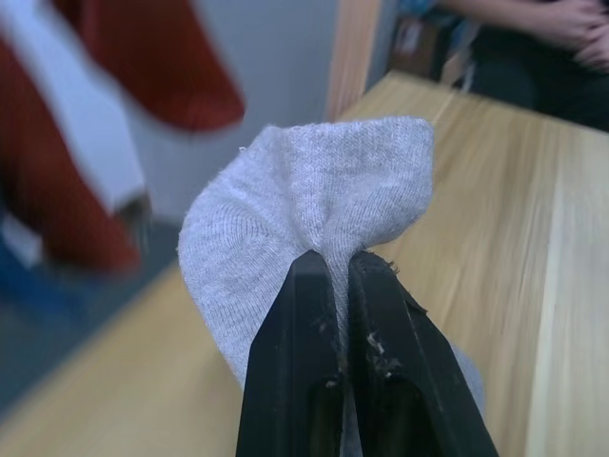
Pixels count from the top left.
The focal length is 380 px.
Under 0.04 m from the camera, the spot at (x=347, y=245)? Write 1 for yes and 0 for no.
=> 0
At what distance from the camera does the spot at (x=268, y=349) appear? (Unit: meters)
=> Estimated at 0.064 m.
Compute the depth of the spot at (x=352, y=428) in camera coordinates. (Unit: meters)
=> Around 0.073 m.
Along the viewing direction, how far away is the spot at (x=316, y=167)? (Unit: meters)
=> The depth is 0.116 m.
